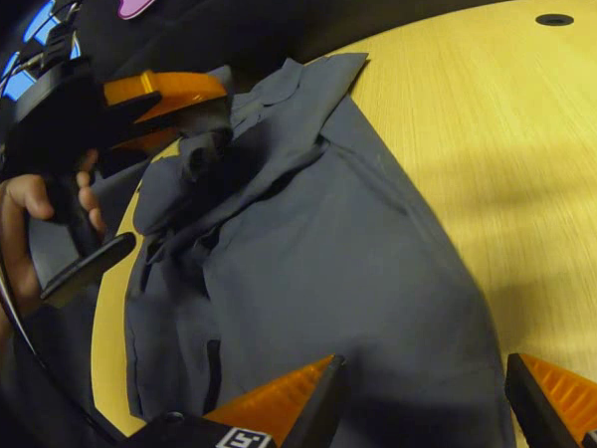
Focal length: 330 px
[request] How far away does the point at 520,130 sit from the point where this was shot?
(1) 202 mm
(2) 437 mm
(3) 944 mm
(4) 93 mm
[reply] 1
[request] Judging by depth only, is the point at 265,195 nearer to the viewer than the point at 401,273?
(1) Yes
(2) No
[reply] 2
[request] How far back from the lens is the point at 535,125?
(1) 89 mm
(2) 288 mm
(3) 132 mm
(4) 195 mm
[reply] 4
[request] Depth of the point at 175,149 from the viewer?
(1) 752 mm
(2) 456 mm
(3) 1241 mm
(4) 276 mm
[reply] 1
